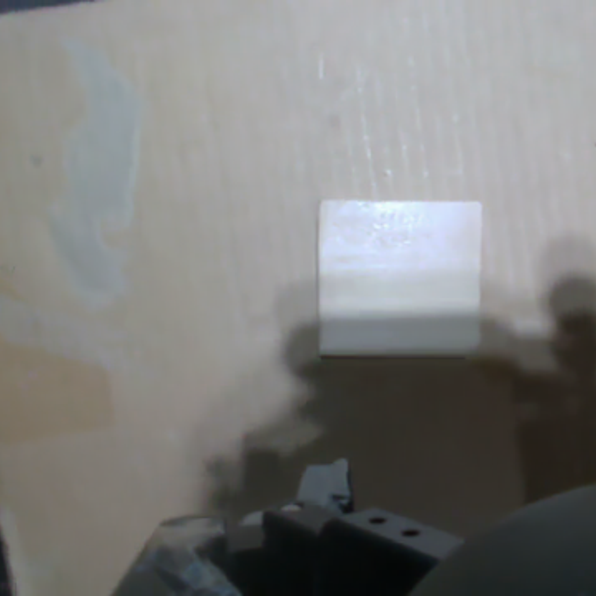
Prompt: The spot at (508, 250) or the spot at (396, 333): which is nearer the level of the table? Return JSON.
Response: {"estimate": "spot at (508, 250)"}

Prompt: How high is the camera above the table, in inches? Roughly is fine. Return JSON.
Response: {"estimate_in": 13}

